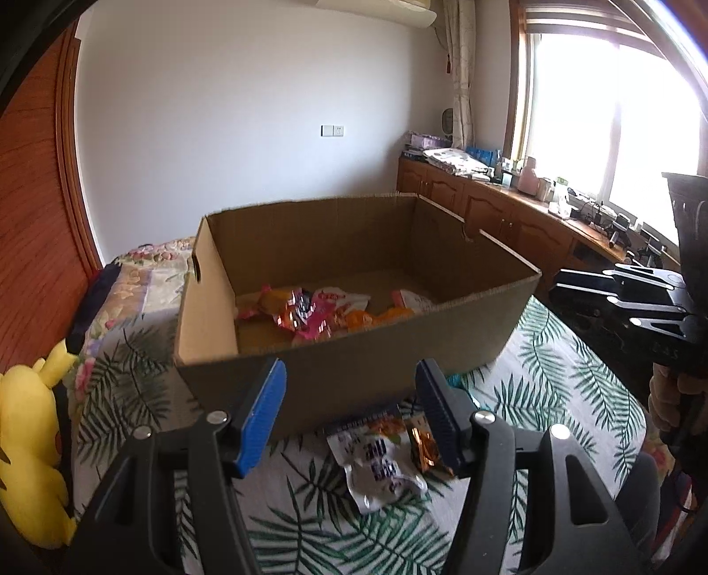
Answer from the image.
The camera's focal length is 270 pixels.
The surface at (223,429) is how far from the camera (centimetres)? 6.8
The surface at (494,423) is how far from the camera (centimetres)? 6.8
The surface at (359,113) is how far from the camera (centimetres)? 171.1
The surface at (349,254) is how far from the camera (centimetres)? 39.6
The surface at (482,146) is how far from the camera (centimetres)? 164.3
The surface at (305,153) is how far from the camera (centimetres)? 176.1
